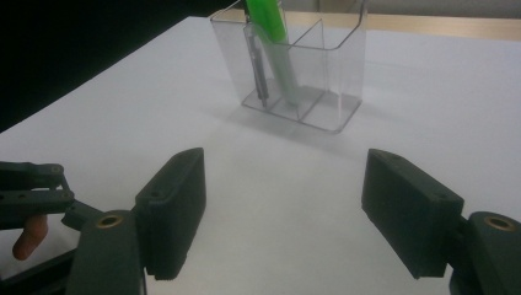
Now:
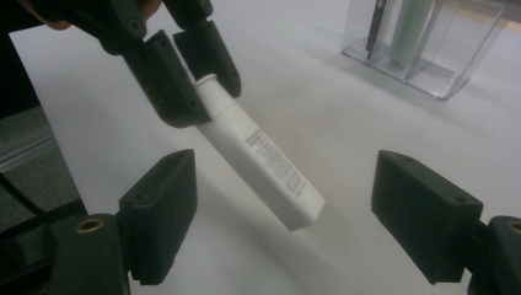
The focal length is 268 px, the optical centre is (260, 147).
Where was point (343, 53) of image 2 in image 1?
[243, 104]
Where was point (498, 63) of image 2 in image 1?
[389, 73]
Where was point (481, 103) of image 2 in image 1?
[373, 125]
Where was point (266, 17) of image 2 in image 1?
[175, 82]
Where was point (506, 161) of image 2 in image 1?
hidden
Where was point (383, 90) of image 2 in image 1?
[282, 136]
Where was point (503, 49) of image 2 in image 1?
[394, 56]
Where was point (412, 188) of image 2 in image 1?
on the gripper
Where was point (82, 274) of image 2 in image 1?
on the gripper
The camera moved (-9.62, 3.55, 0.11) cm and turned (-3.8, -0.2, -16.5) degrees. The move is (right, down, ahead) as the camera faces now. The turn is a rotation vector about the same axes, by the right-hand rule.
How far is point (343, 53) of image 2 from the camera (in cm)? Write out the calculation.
Same point in image 1: (243, 104)
Lens distortion: small
With the camera's turn undone = (243, 104) rotated by (3.8, 0.2, 16.5) degrees = (259, 83)
Parallax in x = 259 - 343 = -84 px
Pixels from centre = 259 - 260 = -1 px
Depth = (focal length × move right - pixels from centre × move ahead) / parallax = (268 × (-9.62) - (-1) × 0.11) / (-84) = (-2578.16 - (-0.11)) / (-84) = -2578.05 / (-84) = 30.7 cm
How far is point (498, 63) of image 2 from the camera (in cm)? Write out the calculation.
Same point in image 1: (389, 73)
Lens distortion: small
With the camera's turn undone = (389, 73) rotated by (3.8, 0.2, 16.5) degrees = (411, 95)
Parallax in x = 411 - 498 = -87 px
Pixels from centre = 411 - 260 = 151 px
Depth = (focal length × move right - pixels from centre × move ahead) / parallax = (268 × (-9.62) - 151 × 0.11) / (-87) = (-2578.16 - 16.61) / (-87) = -2594.77 / (-87) = 29.8 cm
